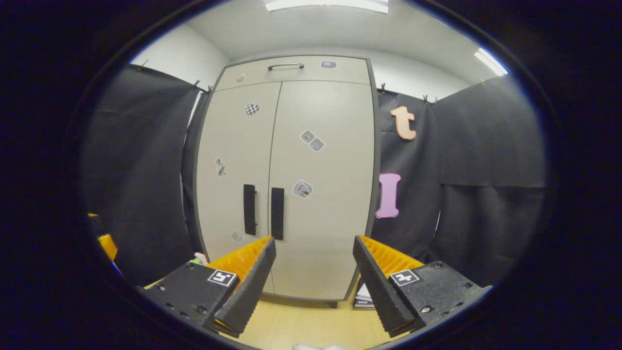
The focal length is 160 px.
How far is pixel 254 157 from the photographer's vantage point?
364 mm

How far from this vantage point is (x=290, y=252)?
37.4 cm

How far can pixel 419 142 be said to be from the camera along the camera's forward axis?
2.763 feet

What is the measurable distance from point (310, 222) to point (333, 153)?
195 mm

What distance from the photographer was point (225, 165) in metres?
0.366

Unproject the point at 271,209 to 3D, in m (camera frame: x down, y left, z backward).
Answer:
(0.085, 0.097, -0.360)

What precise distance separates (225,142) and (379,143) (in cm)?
39.6

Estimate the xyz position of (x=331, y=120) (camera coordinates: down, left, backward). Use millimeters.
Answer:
(-158, -47, -350)

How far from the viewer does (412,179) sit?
2.803ft

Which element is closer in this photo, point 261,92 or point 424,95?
point 261,92

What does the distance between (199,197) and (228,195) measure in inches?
4.40

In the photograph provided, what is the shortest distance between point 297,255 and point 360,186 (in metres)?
0.263

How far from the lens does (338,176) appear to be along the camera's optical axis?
35.3 centimetres

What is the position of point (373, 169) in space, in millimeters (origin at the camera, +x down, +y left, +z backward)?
(-23, -145, -344)

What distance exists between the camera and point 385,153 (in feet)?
2.849

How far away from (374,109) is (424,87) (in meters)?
1.188

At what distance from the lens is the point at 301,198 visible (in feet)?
1.189

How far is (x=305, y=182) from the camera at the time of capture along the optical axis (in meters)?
0.360

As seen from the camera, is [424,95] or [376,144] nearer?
[376,144]

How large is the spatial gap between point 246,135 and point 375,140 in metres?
0.323

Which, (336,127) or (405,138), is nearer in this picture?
(336,127)
